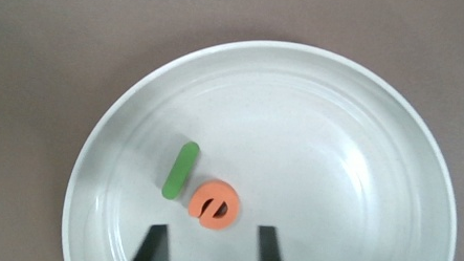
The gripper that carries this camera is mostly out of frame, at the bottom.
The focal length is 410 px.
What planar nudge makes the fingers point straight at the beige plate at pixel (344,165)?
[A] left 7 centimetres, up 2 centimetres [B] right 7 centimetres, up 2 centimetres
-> [B]
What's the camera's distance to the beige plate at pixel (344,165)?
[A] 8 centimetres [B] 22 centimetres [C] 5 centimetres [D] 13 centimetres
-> [B]
